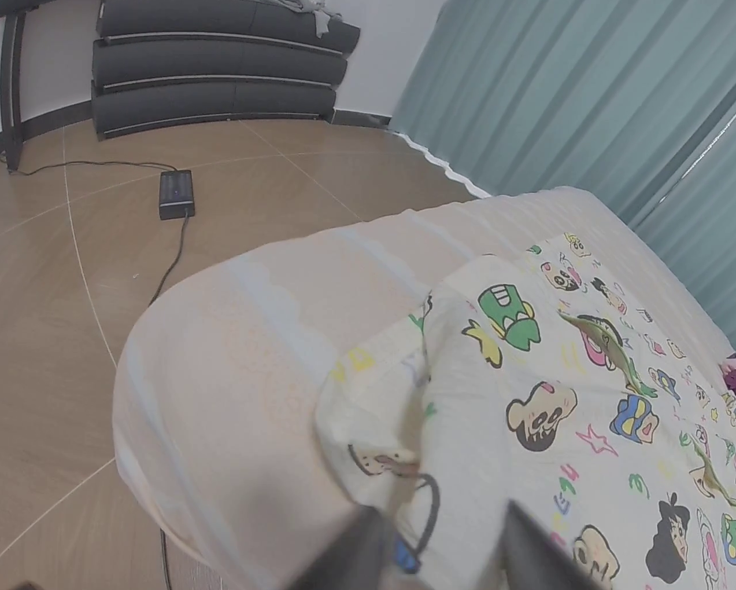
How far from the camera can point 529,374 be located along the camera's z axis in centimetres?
13.9

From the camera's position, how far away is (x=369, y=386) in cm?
11.5

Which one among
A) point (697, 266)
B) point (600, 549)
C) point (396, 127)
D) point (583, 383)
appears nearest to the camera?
point (600, 549)

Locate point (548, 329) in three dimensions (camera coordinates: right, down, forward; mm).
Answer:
(120, 21, 176)

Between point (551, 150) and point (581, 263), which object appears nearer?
point (581, 263)

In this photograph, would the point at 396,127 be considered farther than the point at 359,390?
Yes

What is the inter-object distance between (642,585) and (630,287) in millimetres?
468

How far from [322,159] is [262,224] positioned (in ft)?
1.98

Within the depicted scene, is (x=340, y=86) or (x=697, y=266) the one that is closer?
(x=697, y=266)

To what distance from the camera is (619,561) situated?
2.72 inches

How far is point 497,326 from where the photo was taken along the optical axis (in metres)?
0.17

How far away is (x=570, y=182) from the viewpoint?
53.15 inches

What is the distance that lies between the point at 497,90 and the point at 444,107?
0.35m

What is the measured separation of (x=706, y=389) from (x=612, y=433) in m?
0.31

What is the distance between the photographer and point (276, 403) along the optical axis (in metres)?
0.10

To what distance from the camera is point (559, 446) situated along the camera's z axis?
0.11m

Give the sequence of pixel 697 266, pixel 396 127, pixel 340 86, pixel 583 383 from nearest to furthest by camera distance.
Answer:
1. pixel 583 383
2. pixel 697 266
3. pixel 340 86
4. pixel 396 127

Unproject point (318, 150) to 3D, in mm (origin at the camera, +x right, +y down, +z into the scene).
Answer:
(-244, -665, 1377)

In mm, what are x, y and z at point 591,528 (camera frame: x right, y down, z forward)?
(93, 101, 81)

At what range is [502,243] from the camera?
0.27m

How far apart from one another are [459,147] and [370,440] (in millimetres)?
1995

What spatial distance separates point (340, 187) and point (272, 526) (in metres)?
1.21

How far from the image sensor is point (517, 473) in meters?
0.09
